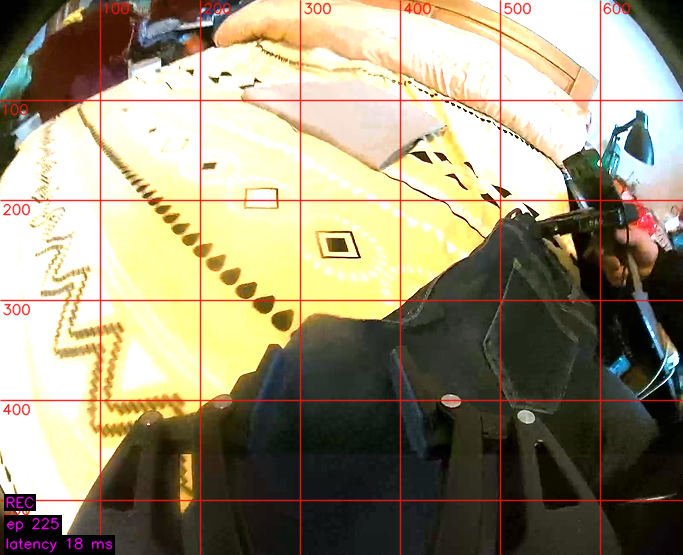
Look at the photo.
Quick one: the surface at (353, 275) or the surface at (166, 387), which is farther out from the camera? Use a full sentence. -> As for the surface at (166, 387) and the surface at (353, 275), the farther away is the surface at (353, 275).
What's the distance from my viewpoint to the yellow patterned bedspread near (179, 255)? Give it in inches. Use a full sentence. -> The yellow patterned bedspread near (179, 255) appears at a camera distance of 7.7 in.
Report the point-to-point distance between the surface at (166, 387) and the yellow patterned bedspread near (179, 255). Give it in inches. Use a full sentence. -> Between the surface at (166, 387) and the yellow patterned bedspread near (179, 255), the distance is 4.4 in.
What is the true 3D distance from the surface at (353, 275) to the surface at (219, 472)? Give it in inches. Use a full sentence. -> The Euclidean distance from the surface at (353, 275) to the surface at (219, 472) measures 7.7 in.
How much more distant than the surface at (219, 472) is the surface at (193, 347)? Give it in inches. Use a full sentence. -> Along the optical axis, the surface at (193, 347) is offset behind the surface at (219, 472) by 4.3 in.
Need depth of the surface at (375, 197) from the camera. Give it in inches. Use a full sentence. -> The surface at (375, 197) lies at roughly 12.3 in from the camera.
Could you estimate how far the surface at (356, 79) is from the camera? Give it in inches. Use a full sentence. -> The camera is separated from the surface at (356, 79) by 22.9 in.
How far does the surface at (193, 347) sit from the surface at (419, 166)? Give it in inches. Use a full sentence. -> A straight line from the surface at (419, 166) to the surface at (193, 347) would be 15.8 in long.
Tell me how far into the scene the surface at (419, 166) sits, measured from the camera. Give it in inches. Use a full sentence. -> The z-distance from the camera to the surface at (419, 166) is 15.2 in.
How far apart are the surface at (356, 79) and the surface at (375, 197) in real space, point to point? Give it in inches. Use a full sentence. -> Measured point to point, the surface at (356, 79) and the surface at (375, 197) are 21.8 in apart.
